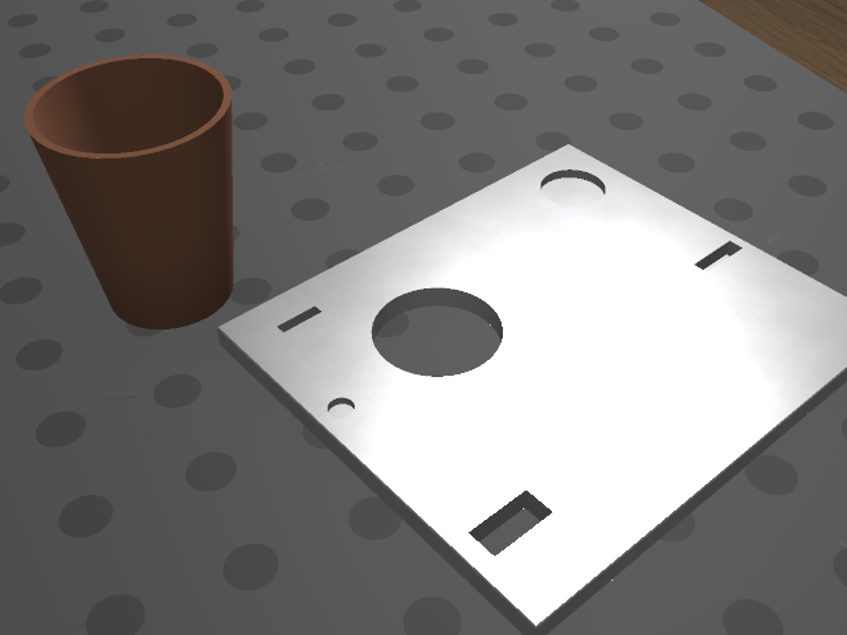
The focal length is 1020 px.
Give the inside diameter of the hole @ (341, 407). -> roughly 0.010 m
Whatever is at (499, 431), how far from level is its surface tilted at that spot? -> roughly 0 deg
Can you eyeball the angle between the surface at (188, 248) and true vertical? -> roughly 7 deg
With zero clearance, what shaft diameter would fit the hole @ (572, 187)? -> roughly 0.030 m
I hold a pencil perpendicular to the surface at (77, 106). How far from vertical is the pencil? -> roughly 83 deg
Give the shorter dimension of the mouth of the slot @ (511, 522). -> roughly 0.012 m
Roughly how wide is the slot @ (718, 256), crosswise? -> roughly 0.007 m
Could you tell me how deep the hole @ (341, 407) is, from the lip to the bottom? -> roughly 0.003 m
